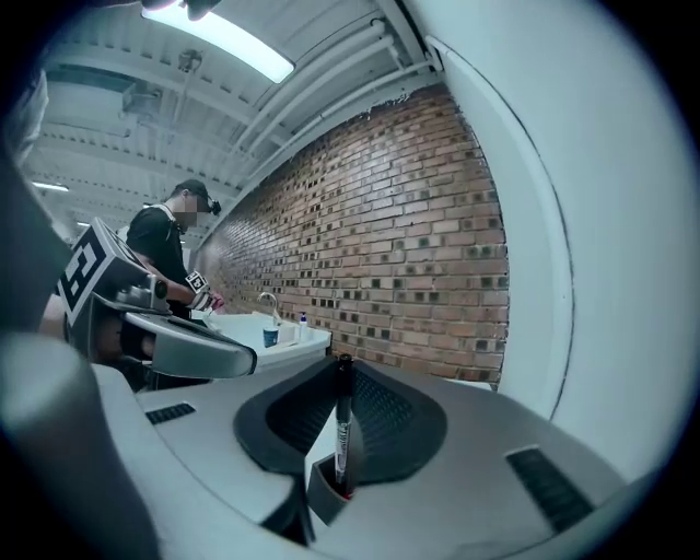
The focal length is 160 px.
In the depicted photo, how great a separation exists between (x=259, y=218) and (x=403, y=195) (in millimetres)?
1560

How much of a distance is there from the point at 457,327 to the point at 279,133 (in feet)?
7.46

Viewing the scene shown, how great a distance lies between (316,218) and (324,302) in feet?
1.89

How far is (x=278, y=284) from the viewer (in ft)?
4.15

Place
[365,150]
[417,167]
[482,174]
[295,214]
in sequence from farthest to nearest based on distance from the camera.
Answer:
[295,214] → [365,150] → [417,167] → [482,174]

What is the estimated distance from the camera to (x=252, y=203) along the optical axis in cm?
184.9

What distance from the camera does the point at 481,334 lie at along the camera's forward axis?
52.0cm

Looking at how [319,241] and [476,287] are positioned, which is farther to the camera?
[319,241]

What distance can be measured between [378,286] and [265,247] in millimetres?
1221

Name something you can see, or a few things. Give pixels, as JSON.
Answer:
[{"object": "pen", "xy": [345, 432]}]

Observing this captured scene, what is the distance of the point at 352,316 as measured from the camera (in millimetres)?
849

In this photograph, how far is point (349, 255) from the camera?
2.953 feet

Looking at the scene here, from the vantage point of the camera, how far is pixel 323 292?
0.98 meters

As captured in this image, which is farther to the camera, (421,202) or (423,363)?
(421,202)

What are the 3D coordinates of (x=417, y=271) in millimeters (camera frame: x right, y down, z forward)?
(288, -28, 693)

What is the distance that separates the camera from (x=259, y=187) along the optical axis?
1.78 meters

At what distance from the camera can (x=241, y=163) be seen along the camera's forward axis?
1.86 meters

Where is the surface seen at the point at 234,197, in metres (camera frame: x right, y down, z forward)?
(-2.084, -1.446, 2.421)
